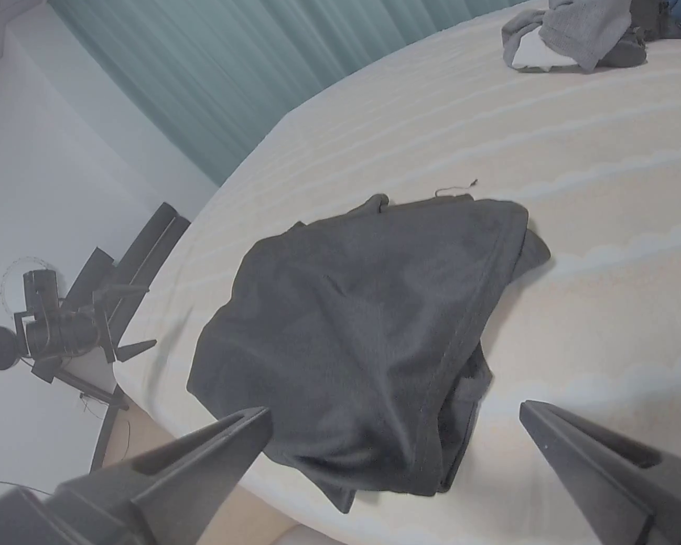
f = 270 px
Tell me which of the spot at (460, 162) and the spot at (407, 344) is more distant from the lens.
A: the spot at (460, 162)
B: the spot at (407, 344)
A

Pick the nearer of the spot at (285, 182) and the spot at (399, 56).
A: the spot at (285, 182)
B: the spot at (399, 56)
A

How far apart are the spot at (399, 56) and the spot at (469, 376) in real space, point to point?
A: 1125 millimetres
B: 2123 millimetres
A

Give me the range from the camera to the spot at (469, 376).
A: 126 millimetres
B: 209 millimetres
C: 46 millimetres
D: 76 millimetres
A

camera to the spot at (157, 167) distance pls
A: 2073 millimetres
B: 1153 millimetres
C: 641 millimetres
A

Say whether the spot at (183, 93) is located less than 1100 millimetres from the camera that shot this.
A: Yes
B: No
B

